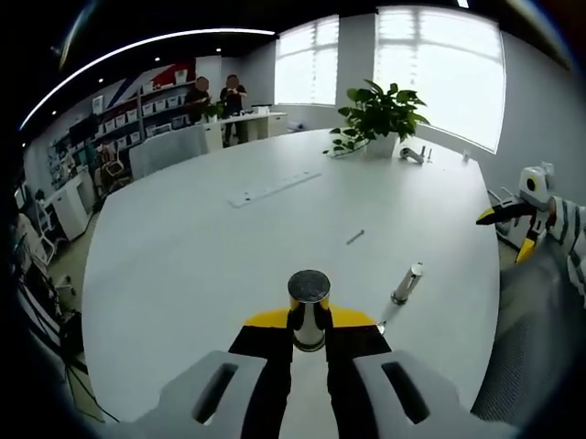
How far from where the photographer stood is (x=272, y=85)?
133.33 inches

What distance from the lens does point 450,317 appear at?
0.203 meters

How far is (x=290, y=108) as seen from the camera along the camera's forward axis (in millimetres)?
3316

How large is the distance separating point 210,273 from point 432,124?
8.398 feet

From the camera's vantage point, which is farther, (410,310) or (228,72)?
(228,72)

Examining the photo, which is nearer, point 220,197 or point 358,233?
point 358,233

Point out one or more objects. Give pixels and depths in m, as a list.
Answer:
- metal pin (308, 297): 0.085 m

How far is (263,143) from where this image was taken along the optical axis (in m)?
0.956

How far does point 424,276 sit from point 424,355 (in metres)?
0.138

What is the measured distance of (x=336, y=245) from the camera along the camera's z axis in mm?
334

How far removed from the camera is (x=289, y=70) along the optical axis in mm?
2929

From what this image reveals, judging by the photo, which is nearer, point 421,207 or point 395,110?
point 421,207

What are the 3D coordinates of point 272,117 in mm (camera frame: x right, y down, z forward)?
(-557, -1765, 2855)

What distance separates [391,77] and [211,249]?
2727mm

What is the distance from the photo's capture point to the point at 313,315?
87 millimetres

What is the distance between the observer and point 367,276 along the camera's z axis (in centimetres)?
27.9

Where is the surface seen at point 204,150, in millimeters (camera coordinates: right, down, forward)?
(-522, -378, 854)

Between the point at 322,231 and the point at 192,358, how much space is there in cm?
30.1
